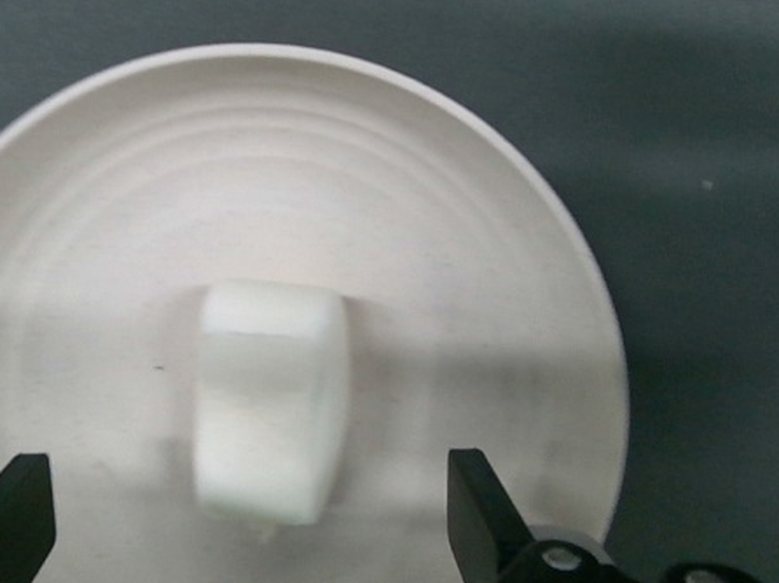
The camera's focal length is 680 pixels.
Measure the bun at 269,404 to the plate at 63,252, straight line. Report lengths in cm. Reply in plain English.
The bun at 269,404 and the plate at 63,252 are 7.4cm apart.

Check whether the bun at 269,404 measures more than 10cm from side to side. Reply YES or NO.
NO

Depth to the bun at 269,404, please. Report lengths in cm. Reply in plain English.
The range from the camera to the bun at 269,404 is 19.8cm.

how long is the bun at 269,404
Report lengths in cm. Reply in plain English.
The estimated length of the bun at 269,404 is 7.0cm.

